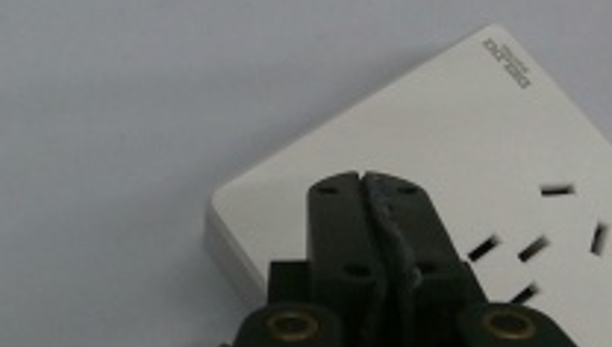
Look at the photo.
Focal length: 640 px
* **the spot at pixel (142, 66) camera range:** 0.17 meters
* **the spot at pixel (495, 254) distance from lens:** 0.13 meters
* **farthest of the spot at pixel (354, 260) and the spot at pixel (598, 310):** the spot at pixel (598, 310)
